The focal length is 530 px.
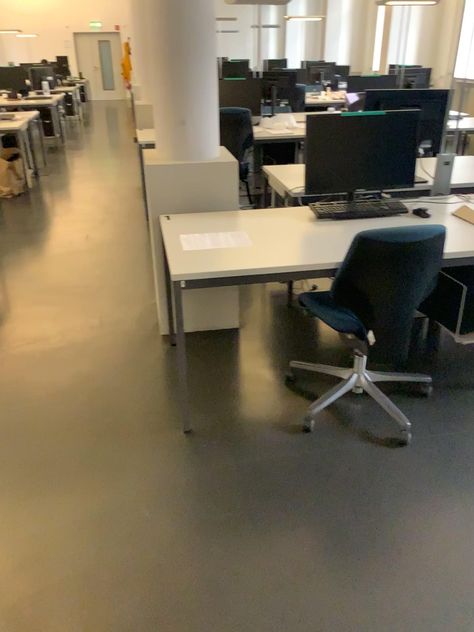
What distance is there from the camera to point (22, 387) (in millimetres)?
2559

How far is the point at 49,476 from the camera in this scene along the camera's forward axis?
2014 mm

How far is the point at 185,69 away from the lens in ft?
8.27

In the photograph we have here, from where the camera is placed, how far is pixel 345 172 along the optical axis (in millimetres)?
2510

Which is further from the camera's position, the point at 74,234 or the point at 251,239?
the point at 74,234

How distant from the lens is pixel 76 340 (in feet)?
9.75

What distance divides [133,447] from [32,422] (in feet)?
1.65

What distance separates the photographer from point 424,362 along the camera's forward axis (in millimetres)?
2617

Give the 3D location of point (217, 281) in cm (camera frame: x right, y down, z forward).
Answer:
(-7, -10, 194)

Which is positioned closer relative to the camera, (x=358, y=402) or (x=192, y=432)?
(x=192, y=432)

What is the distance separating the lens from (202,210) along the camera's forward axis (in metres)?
2.71

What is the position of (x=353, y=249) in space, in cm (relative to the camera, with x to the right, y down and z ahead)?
(43, -22, 193)

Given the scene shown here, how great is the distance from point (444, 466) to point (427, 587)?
566 millimetres

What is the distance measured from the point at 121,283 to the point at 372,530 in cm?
249

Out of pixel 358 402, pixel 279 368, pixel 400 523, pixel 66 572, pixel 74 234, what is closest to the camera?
pixel 66 572

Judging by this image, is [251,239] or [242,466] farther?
[251,239]

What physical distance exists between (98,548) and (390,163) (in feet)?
6.81

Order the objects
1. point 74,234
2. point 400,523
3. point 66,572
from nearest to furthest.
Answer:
1. point 66,572
2. point 400,523
3. point 74,234

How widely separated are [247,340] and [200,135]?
1114 mm

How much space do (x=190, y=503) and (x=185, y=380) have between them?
0.78m

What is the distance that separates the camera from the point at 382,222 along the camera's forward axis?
2.44 metres

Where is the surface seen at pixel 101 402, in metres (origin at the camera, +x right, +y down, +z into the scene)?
(-0.62, 0.43, 2.44)

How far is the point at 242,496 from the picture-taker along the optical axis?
1.91 metres
